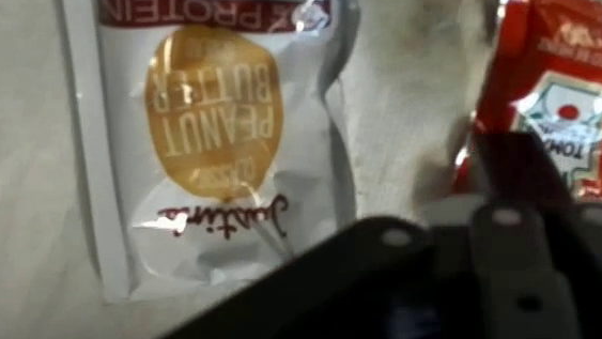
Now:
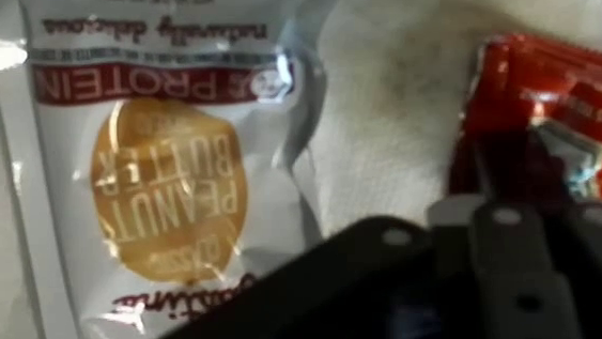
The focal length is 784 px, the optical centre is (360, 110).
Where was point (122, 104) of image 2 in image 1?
[176, 29]
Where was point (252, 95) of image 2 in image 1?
[292, 26]
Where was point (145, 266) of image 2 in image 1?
[189, 180]
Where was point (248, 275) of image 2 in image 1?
[280, 196]
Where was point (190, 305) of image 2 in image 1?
[227, 220]
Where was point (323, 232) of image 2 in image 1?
[349, 163]
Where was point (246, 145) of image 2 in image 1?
[284, 74]
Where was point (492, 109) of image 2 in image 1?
[509, 55]
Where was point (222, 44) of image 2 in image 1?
out of view
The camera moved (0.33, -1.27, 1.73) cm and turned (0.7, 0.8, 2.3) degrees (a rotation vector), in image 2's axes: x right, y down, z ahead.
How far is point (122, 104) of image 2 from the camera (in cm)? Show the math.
In image 1: (176, 29)
Lens distortion: small
Without the rotation = (176, 29) rotated by (-0.7, -0.8, -2.3) degrees = (162, 46)
Shift in y = 46 - 104 = -58 px
Pixels from centre = 46 - 110 = -64 px
Depth = (focal length × move down - pixels from centre × move ahead) / shift = (784 × (-1.27) - (-64) × 1.73) / (-58) = (-995.68 - (-110.72)) / (-58) = -884.96 / (-58) = 15.3 cm
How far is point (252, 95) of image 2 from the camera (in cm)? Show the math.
In image 1: (292, 26)
Lens distortion: small
Without the rotation = (292, 26) rotated by (-0.7, -0.8, -2.3) degrees = (278, 39)
Shift in y = 39 - 95 = -56 px
Pixels from centre = 39 - 110 = -71 px
Depth = (focal length × move down - pixels from centre × move ahead) / shift = (784 × (-1.27) - (-71) × 1.73) / (-56) = (-995.68 - (-122.83)) / (-56) = -872.85 / (-56) = 15.6 cm
